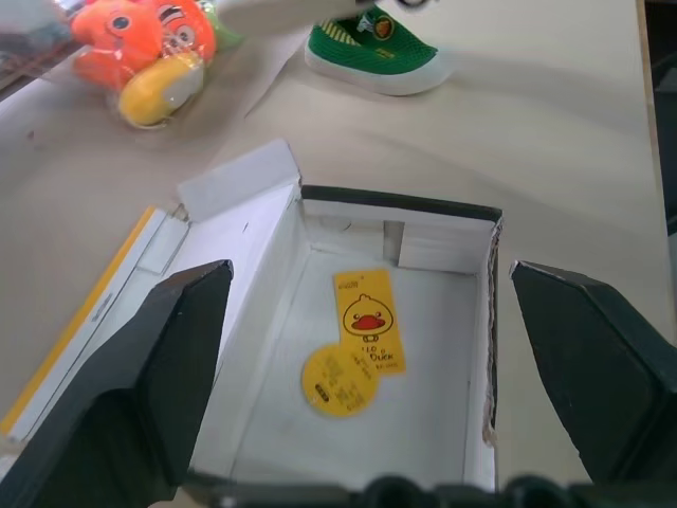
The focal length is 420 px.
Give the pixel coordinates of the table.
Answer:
(518, 132)

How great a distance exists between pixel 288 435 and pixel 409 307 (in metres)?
0.106

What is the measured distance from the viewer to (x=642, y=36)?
0.438 meters

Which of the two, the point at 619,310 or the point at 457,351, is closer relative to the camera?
the point at 619,310

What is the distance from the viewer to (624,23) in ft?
1.503

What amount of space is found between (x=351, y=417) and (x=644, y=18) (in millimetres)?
543

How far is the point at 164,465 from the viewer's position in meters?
0.067

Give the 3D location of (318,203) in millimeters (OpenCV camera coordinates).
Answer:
(-11, -33, 259)

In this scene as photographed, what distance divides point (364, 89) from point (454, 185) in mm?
156

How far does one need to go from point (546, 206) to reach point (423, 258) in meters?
0.112

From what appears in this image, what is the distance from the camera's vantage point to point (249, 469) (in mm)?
216

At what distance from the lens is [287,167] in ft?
0.857

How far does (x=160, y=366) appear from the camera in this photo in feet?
0.212

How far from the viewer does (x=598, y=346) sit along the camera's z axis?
7.1cm

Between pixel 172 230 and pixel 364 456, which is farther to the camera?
pixel 172 230

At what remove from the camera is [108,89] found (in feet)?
1.235

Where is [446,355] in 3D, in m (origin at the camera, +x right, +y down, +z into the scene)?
(0.065, 0.058, 0.246)

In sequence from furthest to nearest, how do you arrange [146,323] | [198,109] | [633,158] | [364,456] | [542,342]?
[198,109], [633,158], [364,456], [542,342], [146,323]
